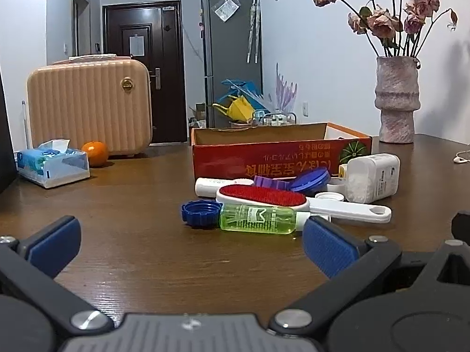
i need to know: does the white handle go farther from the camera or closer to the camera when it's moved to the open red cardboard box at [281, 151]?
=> Farther.
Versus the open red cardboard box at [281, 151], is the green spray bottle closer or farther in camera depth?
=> Closer.
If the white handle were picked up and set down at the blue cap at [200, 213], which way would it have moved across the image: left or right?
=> Left.
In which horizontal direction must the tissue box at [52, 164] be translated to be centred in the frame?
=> Right.
